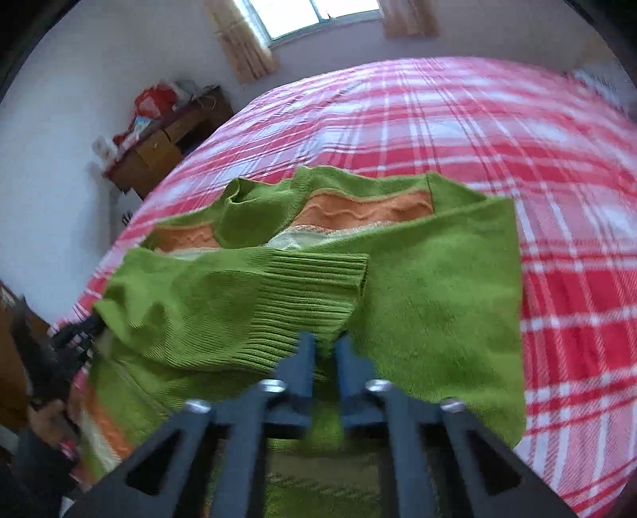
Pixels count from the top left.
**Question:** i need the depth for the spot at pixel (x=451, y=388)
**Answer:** Approx. 9.0 cm.

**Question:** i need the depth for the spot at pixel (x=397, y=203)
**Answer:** Approx. 16.9 cm.

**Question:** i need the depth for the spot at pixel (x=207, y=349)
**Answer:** Approx. 14.1 cm.

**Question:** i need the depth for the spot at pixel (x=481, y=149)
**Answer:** Approx. 18.8 cm.

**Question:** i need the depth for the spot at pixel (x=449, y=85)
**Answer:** Approx. 34.6 cm.

